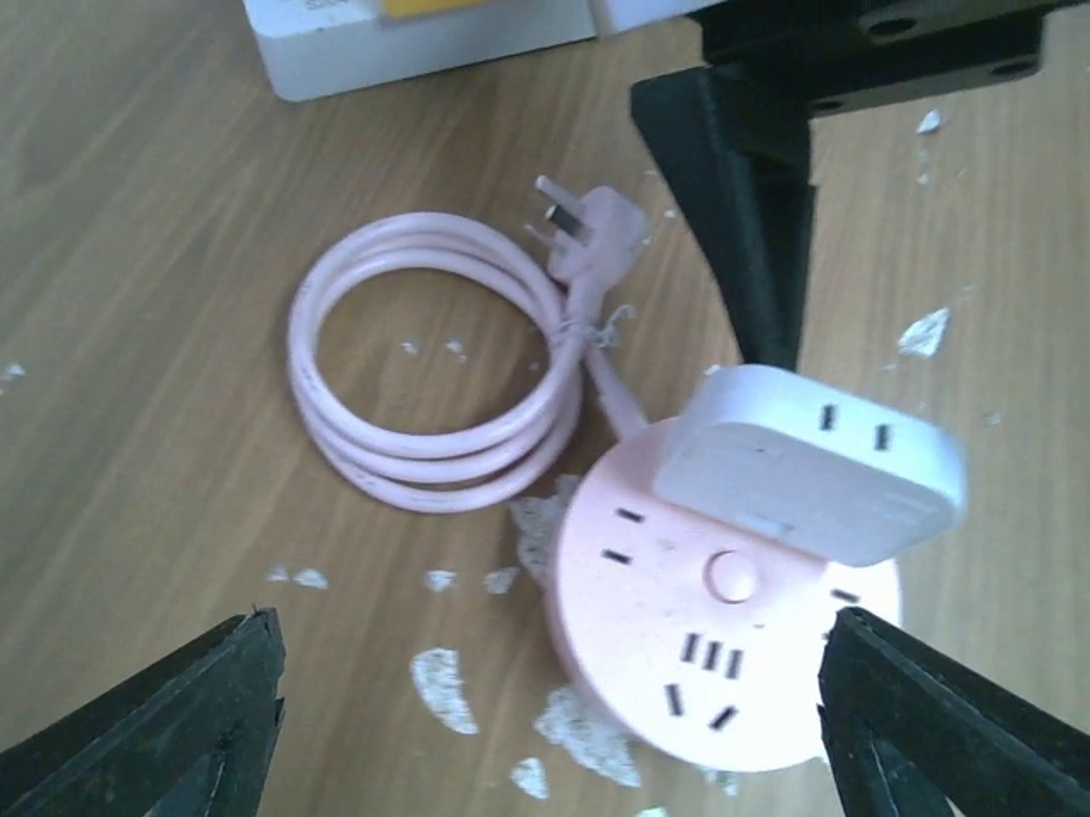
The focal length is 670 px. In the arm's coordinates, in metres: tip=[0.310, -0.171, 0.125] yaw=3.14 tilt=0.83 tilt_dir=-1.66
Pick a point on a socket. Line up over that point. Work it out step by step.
Socket: at (716, 647)
Going straight down, the gripper lands at: (511, 670)
Gap right in the picture ≈ 0.055 m
Gap up in the picture ≈ 0.005 m
Picture right, in the arm's axes = (cos(yaw), sin(yaw)) = (cos(3.14), sin(3.14)) = (-1.000, 0.002)
Picture up, in the arm's axes = (-sin(yaw), cos(yaw)) = (-0.002, -1.000)
Move = gap right × picture right + gap up × picture up = 0.055 × (-1.000, 0.002) + 0.005 × (-0.002, -1.000) = (-0.055, -0.005) m
New position = tip + move = (0.310, -0.171) + (-0.055, -0.005) = (0.255, -0.176) m
Length of the move = √((-0.055)² + (-0.005)²) = 0.055 m
Lined up before moving (within 0.02 m)? 0.055 ≥ 0.02, so no
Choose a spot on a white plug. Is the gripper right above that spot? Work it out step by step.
White plug: at (809, 460)
Going straight down, the gripper lands at: (511, 670)
Gap right in the picture ≈ 0.062 m
Gap up in the picture ≈ 0.041 m
Picture right, in the arm's axes = (cos(yaw), sin(yaw)) = (cos(3.14), sin(3.14)) = (-1.000, 0.002)
Picture up, in the arm's axes = (-sin(yaw), cos(yaw)) = (-0.002, -1.000)
Move = gap right × picture right + gap up × picture up = 0.062 × (-1.000, 0.002) + 0.041 × (-0.002, -1.000) = (-0.062, -0.041) m
New position = tip + move = (0.310, -0.171) + (-0.062, -0.041) = (0.248, -0.212) m
Length of the move = √((-0.062)² + (-0.041)²) = 0.074 m
Lined up (within 0.02 m)? 0.074 ≥ 0.02, so no
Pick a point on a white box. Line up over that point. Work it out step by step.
White box: at (426, 43)
Going straight down, the gripper lands at: (511, 670)
Gap right in the picture ≈ -0.036 m
Gap up in the picture ≈ 0.235 m
Picture right, in the arm's axes = (cos(yaw), sin(yaw)) = (cos(3.14), sin(3.14)) = (-1.000, 0.002)
Picture up, in the arm's axes = (-sin(yaw), cos(yaw)) = (-0.002, -1.000)
Move = gap right × picture right + gap up × picture up = -0.036 × (-1.000, 0.002) + 0.235 × (-0.002, -1.000) = (0.036, -0.235) m
New position = tip + move = (0.310, -0.171) + (0.036, -0.235) = (0.346, -0.406) m
Length of the move = √(0.036² + (-0.235)²) = 0.238 m
Lined up before moving (within 0.02 m)? 0.238 ≥ 0.02, so no
